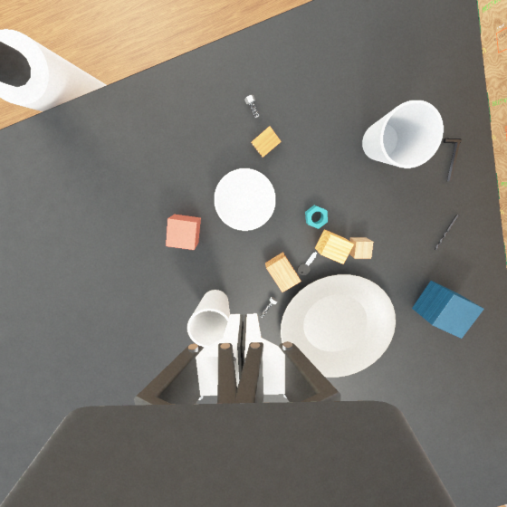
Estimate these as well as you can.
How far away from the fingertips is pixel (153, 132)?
381mm
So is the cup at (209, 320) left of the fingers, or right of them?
left
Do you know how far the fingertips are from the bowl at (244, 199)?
324mm
